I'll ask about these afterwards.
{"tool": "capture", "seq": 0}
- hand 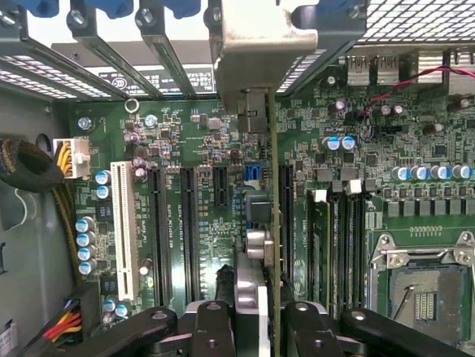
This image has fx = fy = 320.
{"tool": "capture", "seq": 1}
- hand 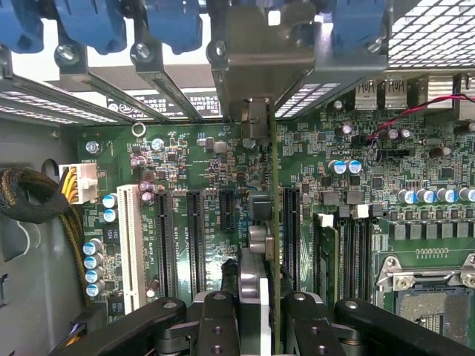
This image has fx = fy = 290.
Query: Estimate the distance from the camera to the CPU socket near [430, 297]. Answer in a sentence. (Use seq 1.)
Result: Along the camera's viewing axis, the CPU socket near [430, 297] is 194 mm out.
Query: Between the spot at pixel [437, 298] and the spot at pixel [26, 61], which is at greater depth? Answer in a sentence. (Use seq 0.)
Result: Seen from the camera, of the spot at pixel [437, 298] and the spot at pixel [26, 61] the further one is the spot at pixel [437, 298].
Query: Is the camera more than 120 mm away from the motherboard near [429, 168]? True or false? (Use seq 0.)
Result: True
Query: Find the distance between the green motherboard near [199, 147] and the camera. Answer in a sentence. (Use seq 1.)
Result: Looking through the camera, the green motherboard near [199, 147] is about 186 mm away.
